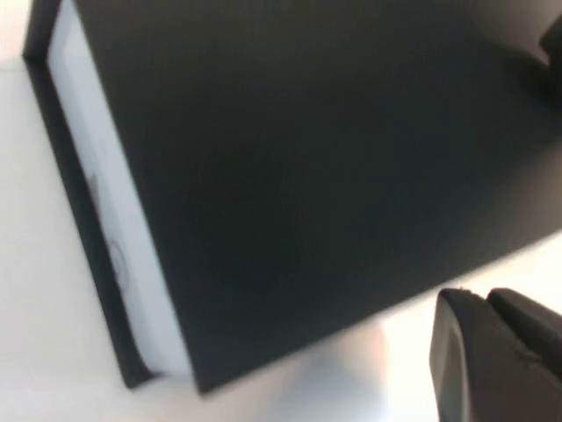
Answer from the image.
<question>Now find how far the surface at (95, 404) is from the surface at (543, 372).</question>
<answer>7.9 cm.</answer>
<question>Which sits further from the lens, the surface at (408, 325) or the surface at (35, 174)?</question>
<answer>The surface at (408, 325).</answer>
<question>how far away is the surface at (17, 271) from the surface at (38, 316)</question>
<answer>1.0 cm.</answer>
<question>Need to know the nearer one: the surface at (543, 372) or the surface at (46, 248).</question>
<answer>The surface at (543, 372).</answer>
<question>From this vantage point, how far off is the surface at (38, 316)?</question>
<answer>10.3 cm.</answer>
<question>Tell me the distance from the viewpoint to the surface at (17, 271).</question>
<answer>10.3 cm.</answer>
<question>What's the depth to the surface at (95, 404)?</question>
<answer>10.2 cm.</answer>
